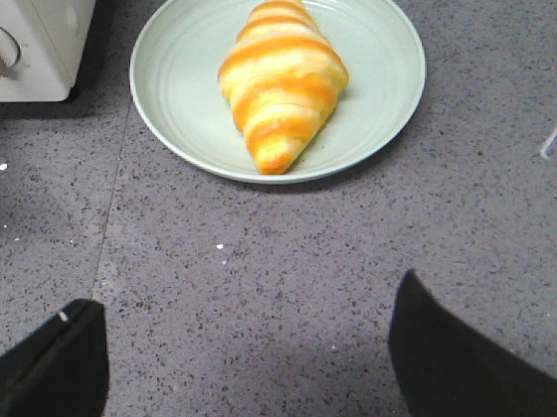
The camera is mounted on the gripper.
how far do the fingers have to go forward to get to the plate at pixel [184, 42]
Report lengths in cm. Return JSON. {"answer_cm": 29.1}
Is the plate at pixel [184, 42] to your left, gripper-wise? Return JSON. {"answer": true}
